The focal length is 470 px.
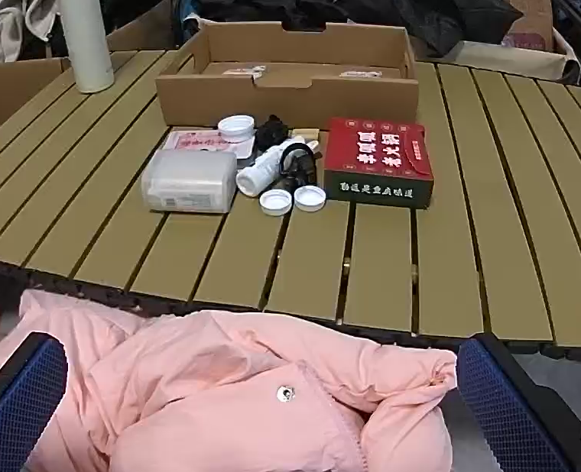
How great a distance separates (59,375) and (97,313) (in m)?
0.293

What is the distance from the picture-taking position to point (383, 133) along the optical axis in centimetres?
48.7

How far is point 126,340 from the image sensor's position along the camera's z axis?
0.335 m

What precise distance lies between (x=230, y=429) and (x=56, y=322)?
197 millimetres

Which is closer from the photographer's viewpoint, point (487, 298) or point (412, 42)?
point (487, 298)

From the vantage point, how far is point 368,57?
671 millimetres

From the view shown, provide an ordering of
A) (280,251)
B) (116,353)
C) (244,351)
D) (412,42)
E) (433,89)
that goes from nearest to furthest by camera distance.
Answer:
(244,351) < (116,353) < (280,251) < (433,89) < (412,42)

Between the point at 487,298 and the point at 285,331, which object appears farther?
the point at 487,298

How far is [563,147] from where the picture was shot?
0.527 m

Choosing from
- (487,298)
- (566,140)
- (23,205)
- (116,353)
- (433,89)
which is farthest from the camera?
(433,89)

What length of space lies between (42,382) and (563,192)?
522 millimetres

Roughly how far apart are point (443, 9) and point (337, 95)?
35.7 cm

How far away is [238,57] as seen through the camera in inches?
27.52

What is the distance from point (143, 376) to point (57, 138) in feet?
1.369

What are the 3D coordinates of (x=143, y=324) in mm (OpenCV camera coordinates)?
(-120, 75, 370)

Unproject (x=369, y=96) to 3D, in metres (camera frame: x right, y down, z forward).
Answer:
(0.089, -0.154, 0.504)

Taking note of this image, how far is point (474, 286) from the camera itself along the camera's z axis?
1.227 ft

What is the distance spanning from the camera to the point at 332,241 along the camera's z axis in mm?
414

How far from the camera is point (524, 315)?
0.347 meters

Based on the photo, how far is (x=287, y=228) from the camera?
0.424 m

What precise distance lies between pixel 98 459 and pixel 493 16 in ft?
2.601

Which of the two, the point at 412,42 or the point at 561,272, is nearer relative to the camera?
the point at 561,272

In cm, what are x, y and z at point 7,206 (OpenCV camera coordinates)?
(-31.6, -2.8, 45.9)
